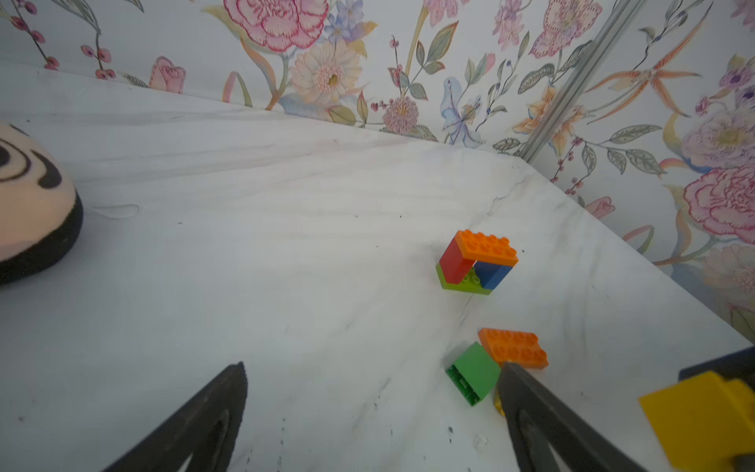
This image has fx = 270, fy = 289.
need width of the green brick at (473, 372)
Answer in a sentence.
The green brick at (473, 372) is roughly 38 mm across.
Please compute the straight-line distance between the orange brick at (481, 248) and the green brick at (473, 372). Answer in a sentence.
The actual distance between the orange brick at (481, 248) and the green brick at (473, 372) is close to 112 mm.
